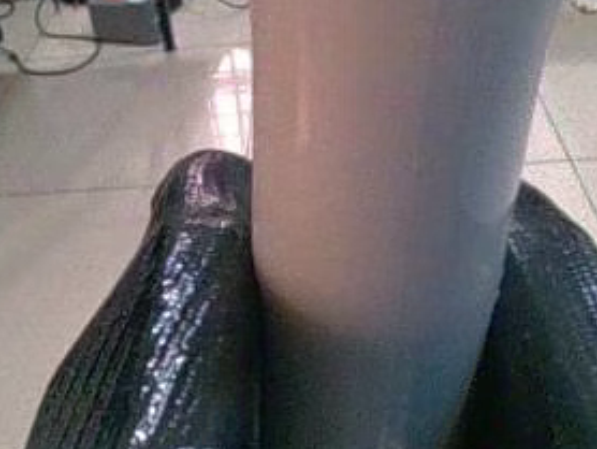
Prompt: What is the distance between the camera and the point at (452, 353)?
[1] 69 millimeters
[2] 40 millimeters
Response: 1

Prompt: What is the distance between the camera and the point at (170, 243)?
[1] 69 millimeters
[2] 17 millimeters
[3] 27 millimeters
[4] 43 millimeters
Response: 1

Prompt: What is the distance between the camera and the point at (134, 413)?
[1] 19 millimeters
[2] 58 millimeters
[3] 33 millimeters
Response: 2

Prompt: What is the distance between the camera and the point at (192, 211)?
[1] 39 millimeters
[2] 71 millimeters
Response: 2

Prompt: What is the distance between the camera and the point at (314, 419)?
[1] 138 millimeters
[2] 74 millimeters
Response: 2

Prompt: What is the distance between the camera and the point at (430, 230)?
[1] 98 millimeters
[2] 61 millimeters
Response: 2

